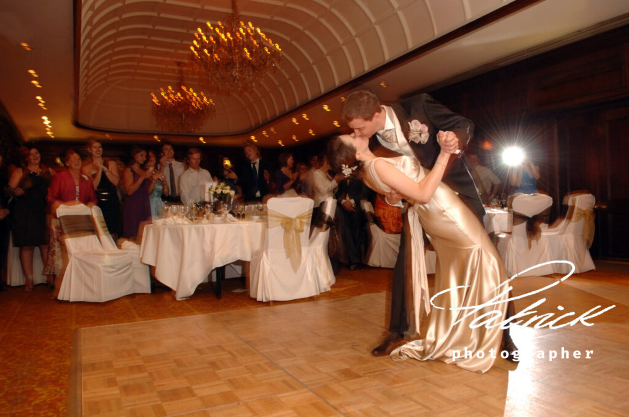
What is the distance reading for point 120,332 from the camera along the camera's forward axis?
3486 millimetres

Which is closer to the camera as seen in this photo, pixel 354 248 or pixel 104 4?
pixel 354 248

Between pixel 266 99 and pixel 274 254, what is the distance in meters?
10.0

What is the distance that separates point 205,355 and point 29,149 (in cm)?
429

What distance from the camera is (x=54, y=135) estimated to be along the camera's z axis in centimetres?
1505

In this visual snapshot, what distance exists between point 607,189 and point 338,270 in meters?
4.48

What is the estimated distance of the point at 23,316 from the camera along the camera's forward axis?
13.6 ft

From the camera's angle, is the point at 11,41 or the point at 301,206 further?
the point at 11,41

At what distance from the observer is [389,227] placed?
668 cm

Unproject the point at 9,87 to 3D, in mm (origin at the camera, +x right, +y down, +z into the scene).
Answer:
(-6239, -2469, 9477)

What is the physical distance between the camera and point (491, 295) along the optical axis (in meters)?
2.42

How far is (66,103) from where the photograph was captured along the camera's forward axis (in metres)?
11.2

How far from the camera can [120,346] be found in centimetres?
311

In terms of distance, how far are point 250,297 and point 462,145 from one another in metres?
3.13

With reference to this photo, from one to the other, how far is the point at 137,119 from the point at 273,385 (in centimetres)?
1475

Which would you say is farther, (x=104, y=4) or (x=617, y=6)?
(x=104, y=4)

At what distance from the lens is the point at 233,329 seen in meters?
3.52

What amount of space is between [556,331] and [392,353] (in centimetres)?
133

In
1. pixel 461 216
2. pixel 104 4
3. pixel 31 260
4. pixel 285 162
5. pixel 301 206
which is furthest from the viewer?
pixel 104 4

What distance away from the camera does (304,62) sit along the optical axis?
425 inches

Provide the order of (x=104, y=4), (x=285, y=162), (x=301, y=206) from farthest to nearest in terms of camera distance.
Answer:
(x=104, y=4)
(x=285, y=162)
(x=301, y=206)

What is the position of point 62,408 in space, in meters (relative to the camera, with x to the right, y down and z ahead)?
(-1.17, 0.93, 2.16)

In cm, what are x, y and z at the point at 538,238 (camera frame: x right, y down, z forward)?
(274, 36, 566)
